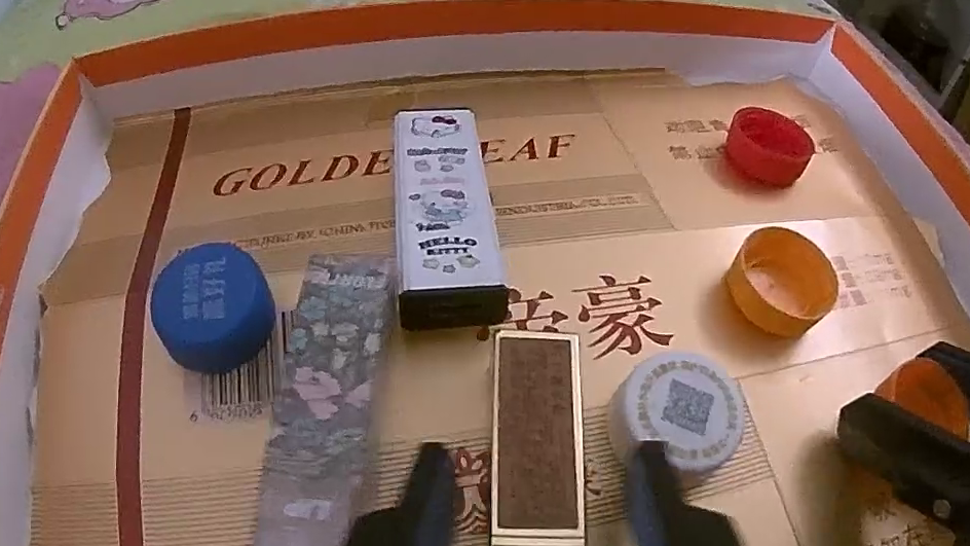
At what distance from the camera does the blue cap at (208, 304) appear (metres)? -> 0.125
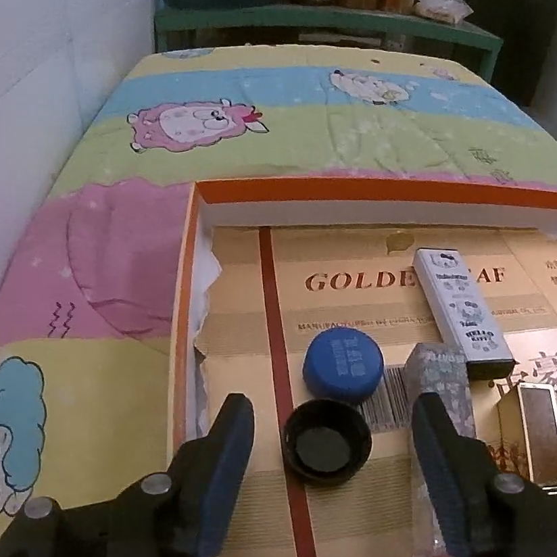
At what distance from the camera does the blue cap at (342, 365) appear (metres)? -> 0.148
